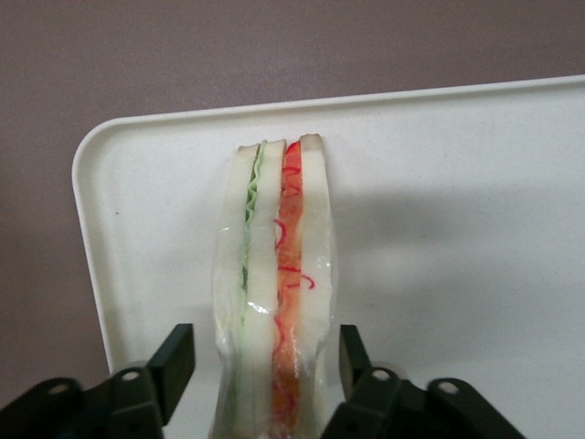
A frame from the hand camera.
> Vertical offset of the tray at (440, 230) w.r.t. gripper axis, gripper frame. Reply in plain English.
1.6 in up in the wrist view.
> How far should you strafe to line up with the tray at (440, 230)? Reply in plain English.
It comes to 3.8 in to the right.
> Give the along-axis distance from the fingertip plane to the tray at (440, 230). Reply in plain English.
Looks like 1.9 in.
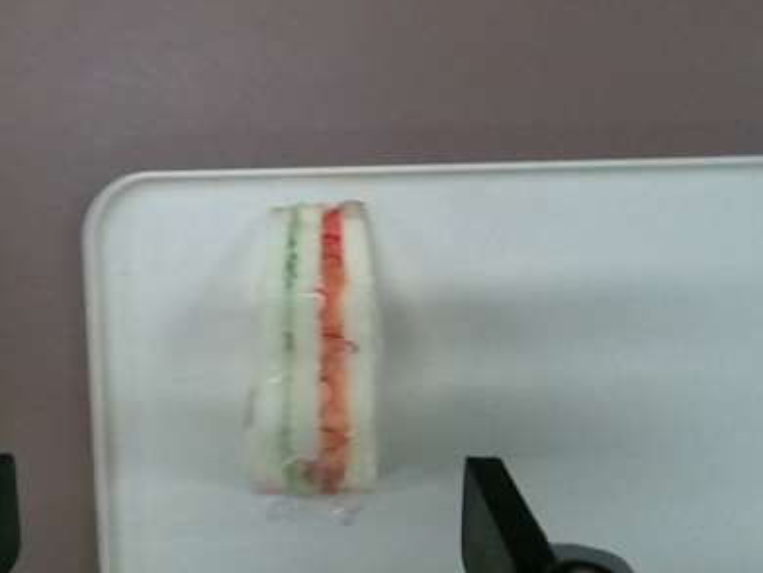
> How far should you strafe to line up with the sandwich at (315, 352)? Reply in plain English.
It comes to 0.7 in to the right.
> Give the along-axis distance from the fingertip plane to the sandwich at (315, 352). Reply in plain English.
Looks like 6.2 in.
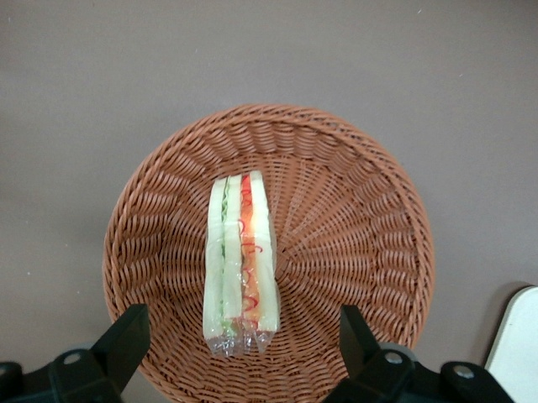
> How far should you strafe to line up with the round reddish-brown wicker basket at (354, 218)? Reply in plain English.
It comes to 3.8 in to the right.
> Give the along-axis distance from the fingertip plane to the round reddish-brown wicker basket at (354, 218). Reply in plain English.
Looks like 6.6 in.
